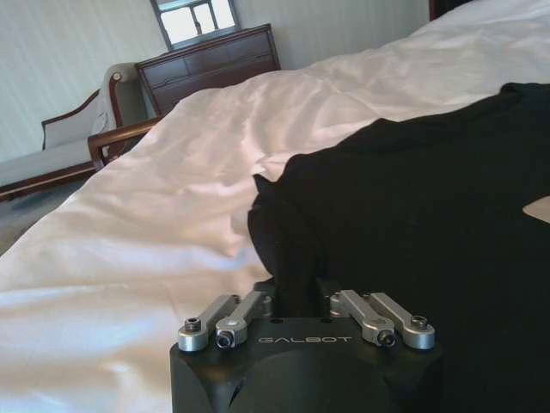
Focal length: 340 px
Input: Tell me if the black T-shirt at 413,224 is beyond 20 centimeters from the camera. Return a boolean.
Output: True
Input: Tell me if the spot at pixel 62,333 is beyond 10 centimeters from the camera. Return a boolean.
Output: True
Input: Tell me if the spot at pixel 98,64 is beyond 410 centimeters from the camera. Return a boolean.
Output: False
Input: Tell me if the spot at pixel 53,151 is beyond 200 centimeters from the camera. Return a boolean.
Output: True
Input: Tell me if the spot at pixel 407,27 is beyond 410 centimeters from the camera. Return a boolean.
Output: False
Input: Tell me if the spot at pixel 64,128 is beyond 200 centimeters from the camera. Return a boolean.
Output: True
